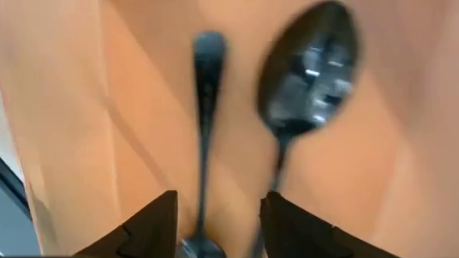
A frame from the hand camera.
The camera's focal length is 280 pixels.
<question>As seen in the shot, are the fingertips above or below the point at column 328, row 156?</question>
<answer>In the shot, the fingertips are below the point at column 328, row 156.</answer>
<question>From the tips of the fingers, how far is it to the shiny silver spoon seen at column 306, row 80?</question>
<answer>0.068 m, roughly.</answer>
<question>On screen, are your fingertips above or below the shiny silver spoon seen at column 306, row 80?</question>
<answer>The fingertips appear below the shiny silver spoon seen at column 306, row 80 in the frame.</answer>
